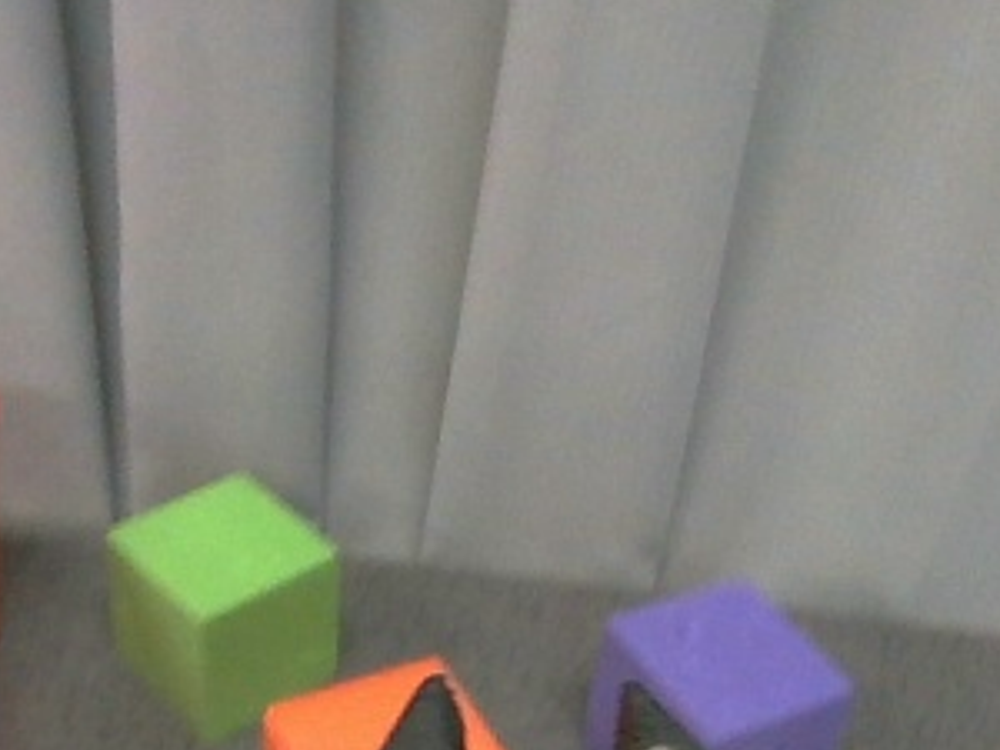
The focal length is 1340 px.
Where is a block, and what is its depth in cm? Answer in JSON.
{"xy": [225, 588], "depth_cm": 46.0}
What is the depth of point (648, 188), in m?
0.46
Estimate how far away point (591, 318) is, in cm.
48.6
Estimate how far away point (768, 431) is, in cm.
51.5
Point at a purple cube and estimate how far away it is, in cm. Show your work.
Position in the image: (728, 665)
Edges: (602, 653), (844, 729)
Size in the image = sqrt((844 - 602)^2 + (729 - 653)^2) = 254 px
True size: about 8.4 cm
Depth = focal length * true size / size in the image = 1340 * 8.4 / 254 = 44.3 cm
